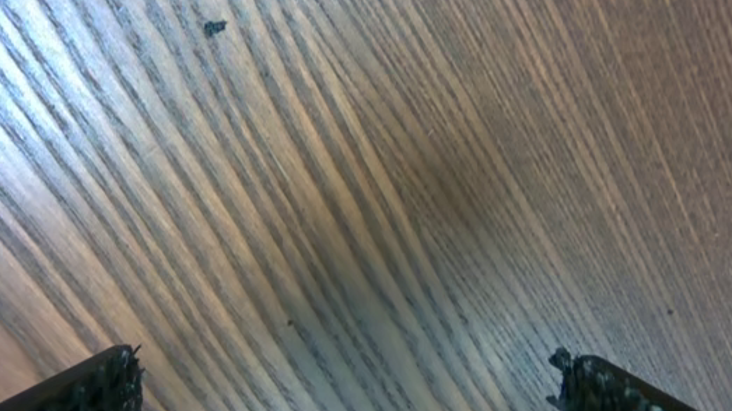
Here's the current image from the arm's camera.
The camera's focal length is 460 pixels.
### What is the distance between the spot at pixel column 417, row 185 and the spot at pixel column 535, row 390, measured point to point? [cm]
about 7.7 cm

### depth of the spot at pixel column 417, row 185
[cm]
about 11.9 cm

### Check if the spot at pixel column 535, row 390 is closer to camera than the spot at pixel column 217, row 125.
no

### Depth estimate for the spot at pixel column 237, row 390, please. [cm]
about 13.5 cm

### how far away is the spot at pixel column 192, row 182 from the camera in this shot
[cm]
about 11.5 cm

